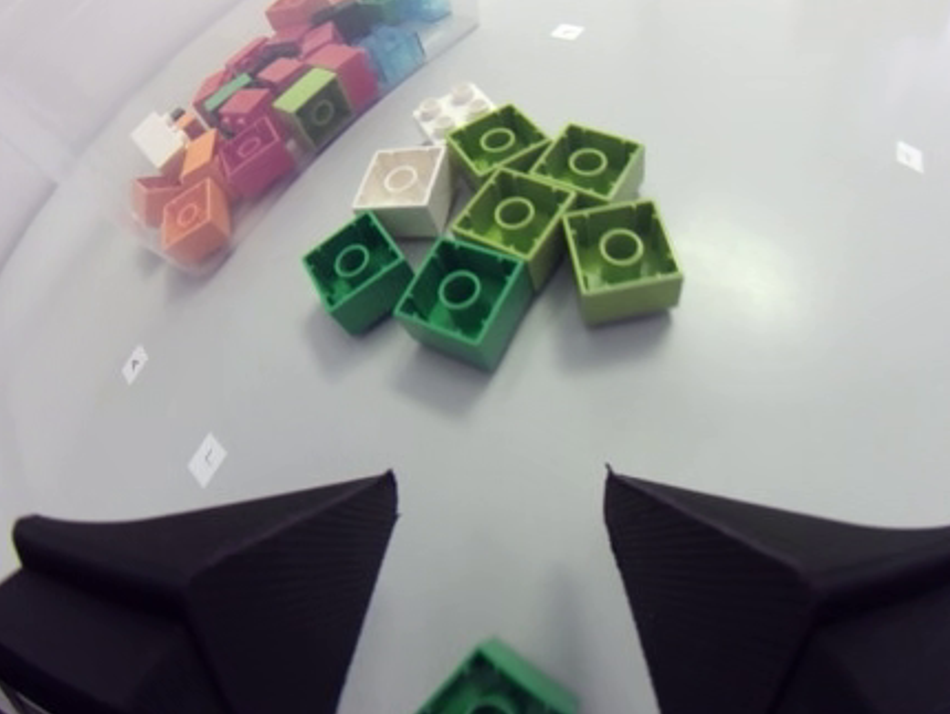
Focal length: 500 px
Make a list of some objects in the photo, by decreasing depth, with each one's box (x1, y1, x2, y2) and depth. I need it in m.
1. red toy block: [307, 44, 378, 113], 0.211 m
2. pink toy block: [221, 117, 294, 199], 0.202 m
3. white toy block: [413, 82, 495, 144], 0.196 m
4. red toy block: [161, 179, 232, 267], 0.192 m
5. pink toy block: [298, 22, 345, 57], 0.187 m
6. dark green toy block: [446, 104, 548, 188], 0.184 m
7. red toy block: [254, 57, 309, 93], 0.183 m
8. white toy block: [353, 146, 453, 239], 0.179 m
9. pink toy block: [219, 88, 276, 133], 0.179 m
10. dark green toy block: [453, 168, 577, 290], 0.170 m
11. dark green toy block: [305, 212, 413, 334], 0.168 m
12. pink toy block: [225, 38, 267, 77], 0.165 m
13. red toy block: [133, 177, 183, 228], 0.165 m
14. dark green toy block: [530, 124, 645, 208], 0.165 m
15. white toy block: [130, 113, 188, 177], 0.154 m
16. dark green toy block: [393, 239, 532, 369], 0.152 m
17. dark green toy block: [563, 201, 683, 325], 0.147 m

